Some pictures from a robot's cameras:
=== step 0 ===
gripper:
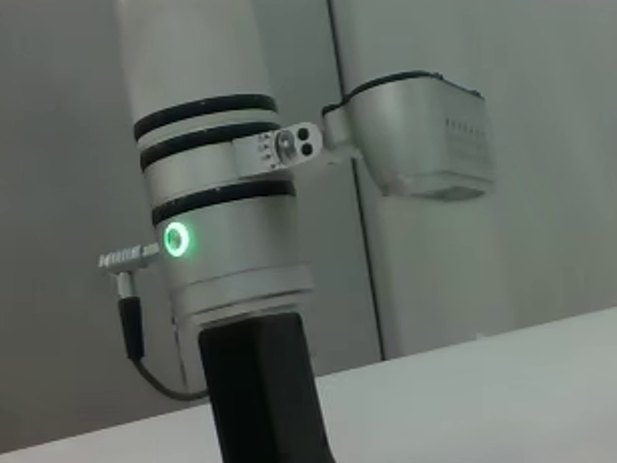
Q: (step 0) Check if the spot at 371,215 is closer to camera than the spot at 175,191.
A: no
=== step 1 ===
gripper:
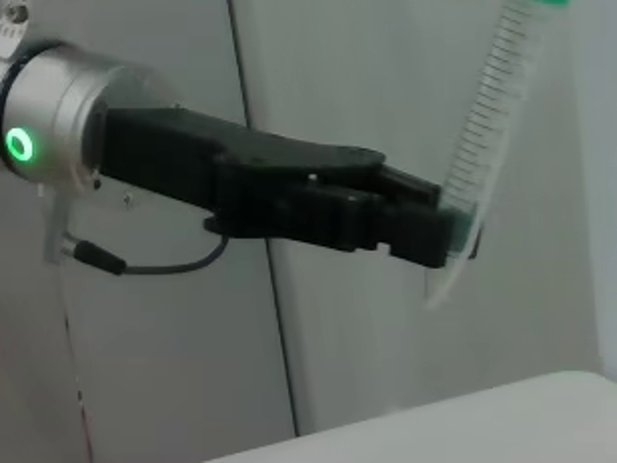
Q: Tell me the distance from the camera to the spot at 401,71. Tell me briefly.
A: Somewhere near 1.60 meters.
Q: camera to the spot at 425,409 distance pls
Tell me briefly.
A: Its depth is about 0.95 meters.
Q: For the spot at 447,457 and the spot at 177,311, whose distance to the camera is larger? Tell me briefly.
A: The spot at 177,311 is the more distant one.
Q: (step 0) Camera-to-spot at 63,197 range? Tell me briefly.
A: It's roughly 2.36 meters from the lens.
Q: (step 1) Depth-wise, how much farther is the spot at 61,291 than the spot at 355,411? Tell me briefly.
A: Just about 0.32 meters.
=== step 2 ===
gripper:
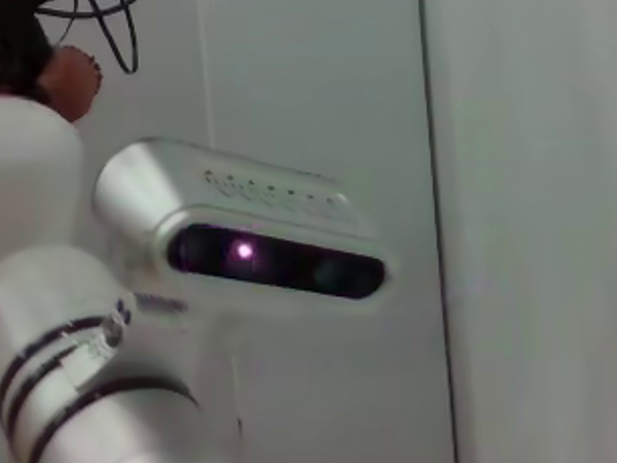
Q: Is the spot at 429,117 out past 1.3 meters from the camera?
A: yes
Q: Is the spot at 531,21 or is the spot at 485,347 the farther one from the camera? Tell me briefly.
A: Farther: the spot at 485,347
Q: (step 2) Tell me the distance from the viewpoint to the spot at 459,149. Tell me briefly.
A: 2.09 meters.
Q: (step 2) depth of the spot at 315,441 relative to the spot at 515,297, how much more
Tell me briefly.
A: Looks like 0.43 meters.
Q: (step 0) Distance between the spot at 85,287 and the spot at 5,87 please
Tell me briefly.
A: That's roughly 0.41 meters.
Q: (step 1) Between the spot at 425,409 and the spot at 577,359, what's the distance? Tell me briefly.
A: approx 0.40 meters
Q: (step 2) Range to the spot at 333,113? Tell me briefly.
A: Maybe 2.29 meters.
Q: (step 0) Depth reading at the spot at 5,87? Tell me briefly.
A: It's roughly 2.31 meters from the lens.
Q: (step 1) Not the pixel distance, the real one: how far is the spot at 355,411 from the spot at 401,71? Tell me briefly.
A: Close to 0.68 meters.
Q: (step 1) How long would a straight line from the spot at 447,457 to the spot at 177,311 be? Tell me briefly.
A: 1.58 meters
